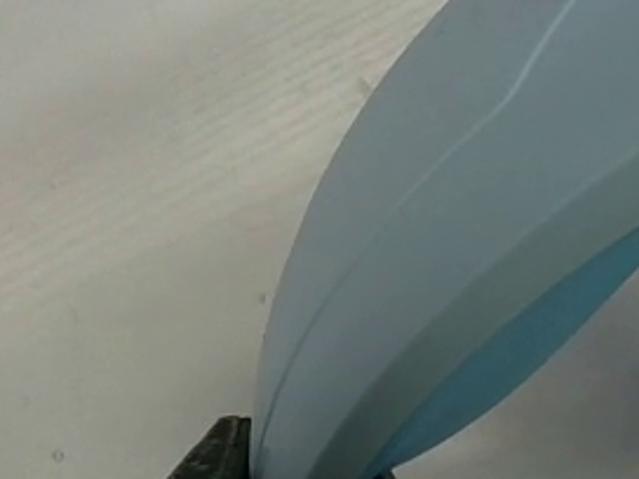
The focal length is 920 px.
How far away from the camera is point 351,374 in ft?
0.296

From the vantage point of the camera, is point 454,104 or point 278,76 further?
point 278,76

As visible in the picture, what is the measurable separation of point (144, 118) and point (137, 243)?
0.041 m

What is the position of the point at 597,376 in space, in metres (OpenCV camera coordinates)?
(0.095, 0.047, 0.308)

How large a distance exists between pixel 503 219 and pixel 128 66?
0.811 feet

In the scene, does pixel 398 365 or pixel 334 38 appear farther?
pixel 334 38

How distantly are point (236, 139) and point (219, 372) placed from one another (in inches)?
3.02

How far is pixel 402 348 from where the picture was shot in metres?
0.084

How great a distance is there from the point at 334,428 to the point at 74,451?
22.8 centimetres

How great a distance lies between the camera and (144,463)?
0.300m

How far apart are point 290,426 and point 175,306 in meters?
0.207

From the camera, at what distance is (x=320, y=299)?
9.8 cm

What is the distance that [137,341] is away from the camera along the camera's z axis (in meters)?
0.302

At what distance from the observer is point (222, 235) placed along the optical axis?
1.001ft

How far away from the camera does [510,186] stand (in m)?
0.078

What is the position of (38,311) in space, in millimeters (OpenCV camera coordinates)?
(-92, 24, 301)

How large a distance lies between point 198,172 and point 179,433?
0.086 m

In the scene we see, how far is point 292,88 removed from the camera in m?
0.309

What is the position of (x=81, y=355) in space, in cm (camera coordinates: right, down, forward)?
(-7.9, 3.9, 30.1)

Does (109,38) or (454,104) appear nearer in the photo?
(454,104)

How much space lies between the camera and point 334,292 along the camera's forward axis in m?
0.095
